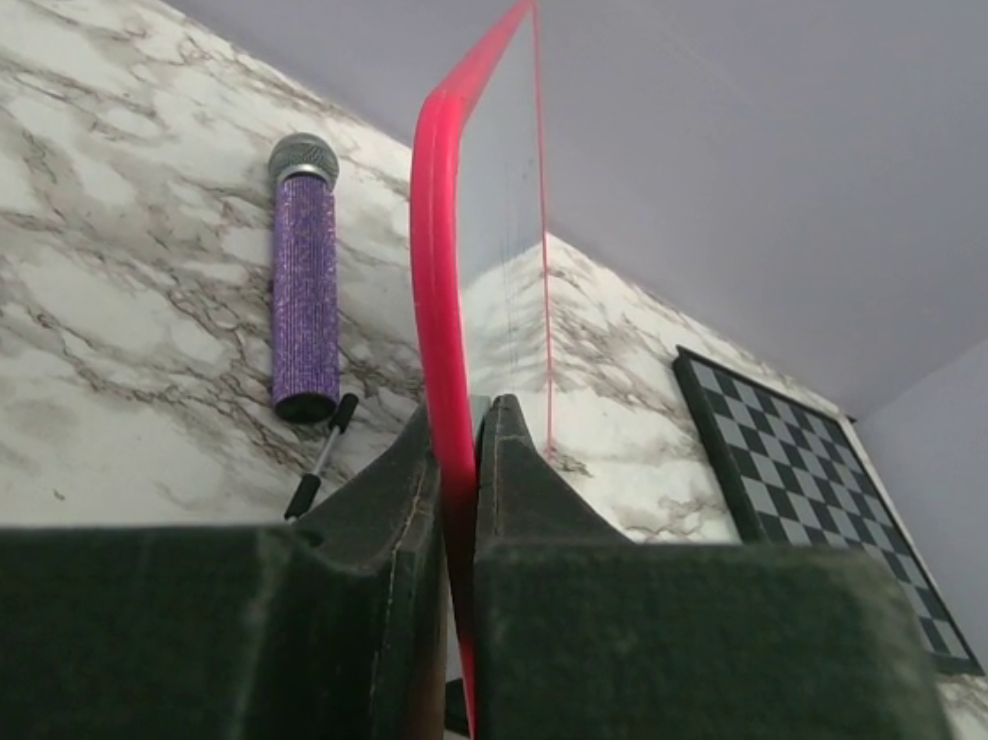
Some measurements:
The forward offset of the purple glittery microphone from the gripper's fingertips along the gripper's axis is 0.204 m.
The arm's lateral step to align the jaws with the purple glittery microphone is 0.113 m left.
